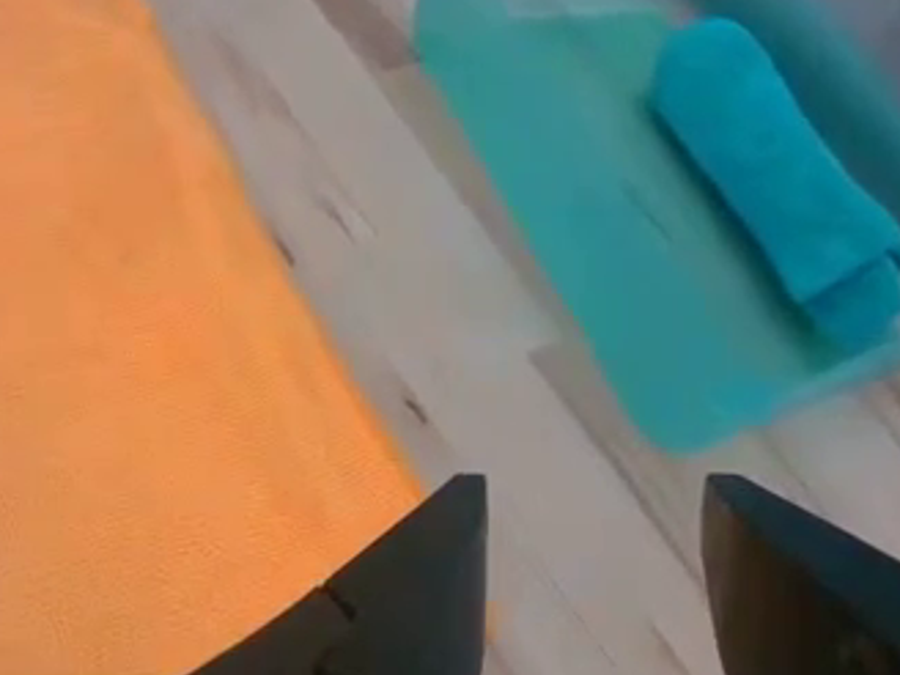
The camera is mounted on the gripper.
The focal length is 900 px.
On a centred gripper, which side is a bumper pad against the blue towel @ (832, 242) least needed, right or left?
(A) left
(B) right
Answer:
A
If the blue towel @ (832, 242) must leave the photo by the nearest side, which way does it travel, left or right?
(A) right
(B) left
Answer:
A
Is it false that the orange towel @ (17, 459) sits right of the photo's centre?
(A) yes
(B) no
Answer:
A
